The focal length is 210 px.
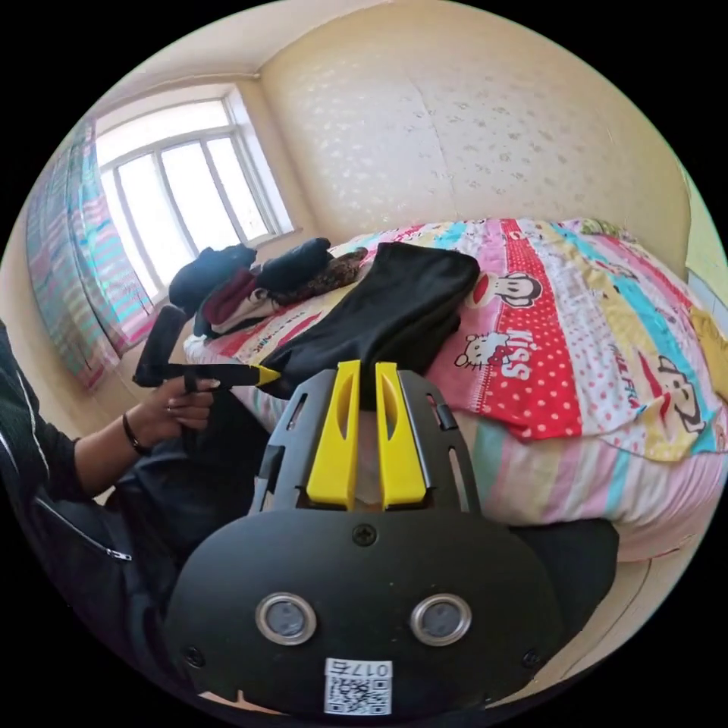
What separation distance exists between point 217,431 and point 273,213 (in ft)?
6.727

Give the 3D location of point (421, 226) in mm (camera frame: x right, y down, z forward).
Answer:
(418, -1065, 1317)

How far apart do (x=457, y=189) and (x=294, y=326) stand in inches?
59.35

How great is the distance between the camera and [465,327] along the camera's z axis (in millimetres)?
317

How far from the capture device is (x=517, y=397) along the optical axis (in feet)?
0.599

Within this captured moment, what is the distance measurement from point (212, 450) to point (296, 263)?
0.546 m

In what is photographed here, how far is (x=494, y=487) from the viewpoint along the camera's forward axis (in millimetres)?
161

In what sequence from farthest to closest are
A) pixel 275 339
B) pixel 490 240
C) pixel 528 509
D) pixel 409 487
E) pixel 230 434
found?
pixel 490 240, pixel 275 339, pixel 230 434, pixel 528 509, pixel 409 487

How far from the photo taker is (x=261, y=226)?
5.140 feet

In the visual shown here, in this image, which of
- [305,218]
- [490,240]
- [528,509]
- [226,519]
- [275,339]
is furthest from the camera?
[305,218]

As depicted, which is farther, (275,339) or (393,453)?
(275,339)

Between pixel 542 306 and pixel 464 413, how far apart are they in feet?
0.982

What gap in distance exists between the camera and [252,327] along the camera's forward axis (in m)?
0.599

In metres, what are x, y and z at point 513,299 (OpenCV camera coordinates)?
(0.291, -0.142, 0.340)

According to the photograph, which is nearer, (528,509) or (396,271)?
(528,509)

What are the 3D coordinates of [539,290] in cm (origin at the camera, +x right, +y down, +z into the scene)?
(36.9, -17.2, 33.8)

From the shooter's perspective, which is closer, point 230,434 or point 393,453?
point 393,453

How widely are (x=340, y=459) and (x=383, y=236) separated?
62.75 inches

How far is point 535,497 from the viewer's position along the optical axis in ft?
0.461

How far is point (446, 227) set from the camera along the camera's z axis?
1110mm

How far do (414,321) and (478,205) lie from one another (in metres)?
1.496

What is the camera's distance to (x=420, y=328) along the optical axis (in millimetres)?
279

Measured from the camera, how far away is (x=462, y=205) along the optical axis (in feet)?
3.689
